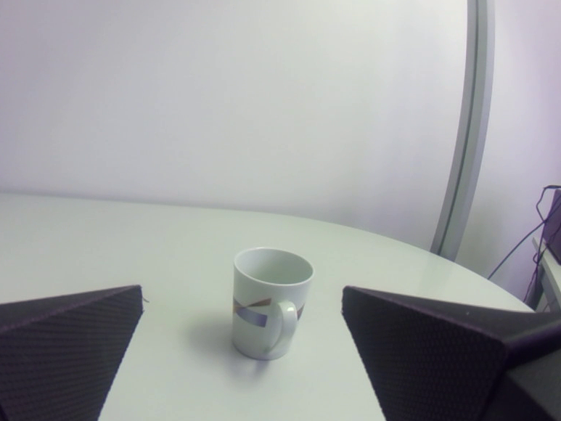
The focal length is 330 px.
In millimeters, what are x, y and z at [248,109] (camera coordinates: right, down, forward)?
(-71, -234, 744)

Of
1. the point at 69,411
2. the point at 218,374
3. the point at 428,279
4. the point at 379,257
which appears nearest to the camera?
the point at 69,411

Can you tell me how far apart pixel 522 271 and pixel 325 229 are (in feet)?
3.174

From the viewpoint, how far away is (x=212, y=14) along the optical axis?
655mm

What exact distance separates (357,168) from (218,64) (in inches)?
16.84

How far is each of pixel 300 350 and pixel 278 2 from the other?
721 mm

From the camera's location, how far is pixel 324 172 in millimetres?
829

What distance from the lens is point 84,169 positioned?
2.318ft

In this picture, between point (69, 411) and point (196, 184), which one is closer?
point (69, 411)

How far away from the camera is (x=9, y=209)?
1.859ft

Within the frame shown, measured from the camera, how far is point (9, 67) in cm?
57.2

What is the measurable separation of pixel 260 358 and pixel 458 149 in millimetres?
594

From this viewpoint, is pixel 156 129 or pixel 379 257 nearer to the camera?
pixel 379 257

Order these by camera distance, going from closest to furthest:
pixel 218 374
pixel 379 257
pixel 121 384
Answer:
pixel 121 384
pixel 218 374
pixel 379 257

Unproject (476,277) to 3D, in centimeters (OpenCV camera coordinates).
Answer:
(40.3, 13.5, 58.4)

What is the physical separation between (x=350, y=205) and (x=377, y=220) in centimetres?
10.1

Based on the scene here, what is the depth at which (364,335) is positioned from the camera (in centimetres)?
9.5

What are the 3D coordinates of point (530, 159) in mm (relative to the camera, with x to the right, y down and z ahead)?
(944, -186, 973)

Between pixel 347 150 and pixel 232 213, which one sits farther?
pixel 347 150

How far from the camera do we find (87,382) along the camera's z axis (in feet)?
0.216

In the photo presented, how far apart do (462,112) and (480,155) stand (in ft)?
0.327

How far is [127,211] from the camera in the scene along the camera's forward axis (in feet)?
2.212

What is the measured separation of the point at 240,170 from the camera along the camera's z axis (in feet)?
2.580
